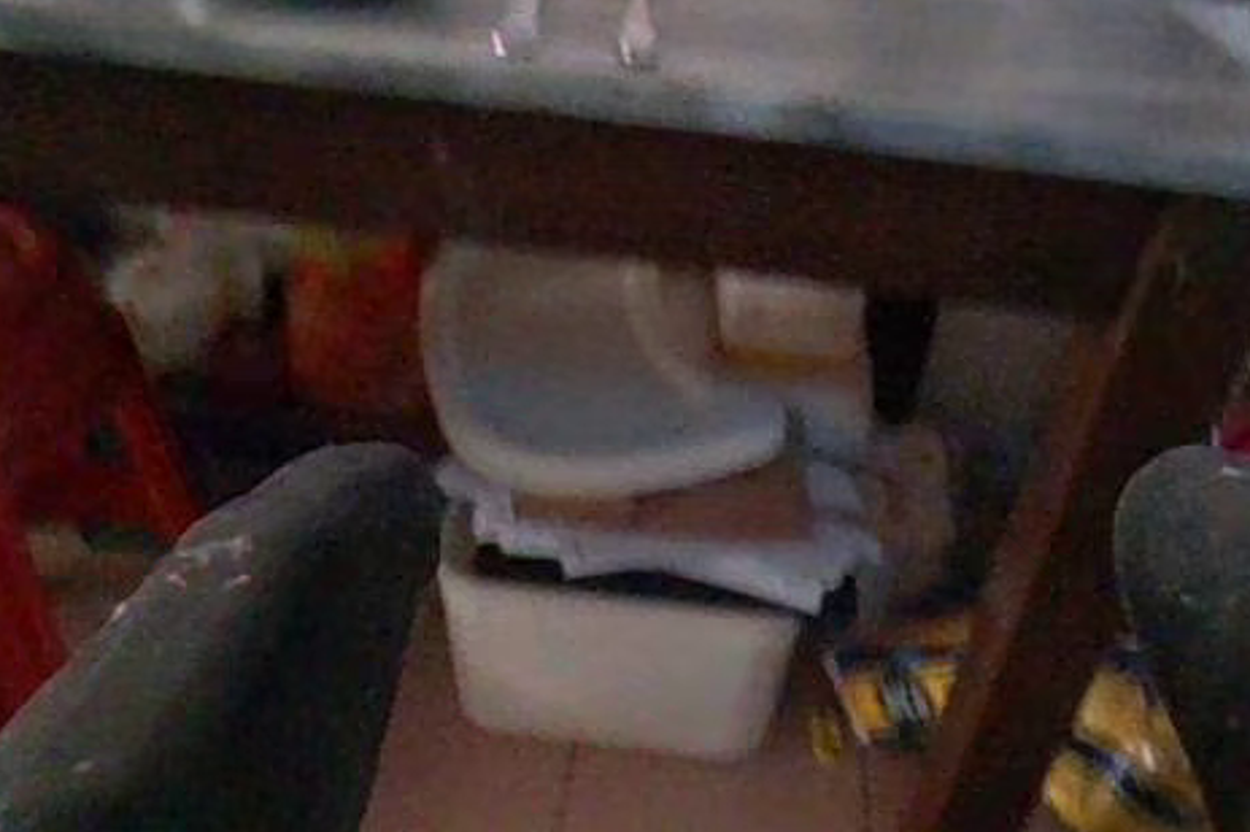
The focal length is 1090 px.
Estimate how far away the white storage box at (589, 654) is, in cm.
94.4
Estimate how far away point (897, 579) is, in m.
0.959
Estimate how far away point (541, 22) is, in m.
0.463
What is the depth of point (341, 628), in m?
0.079
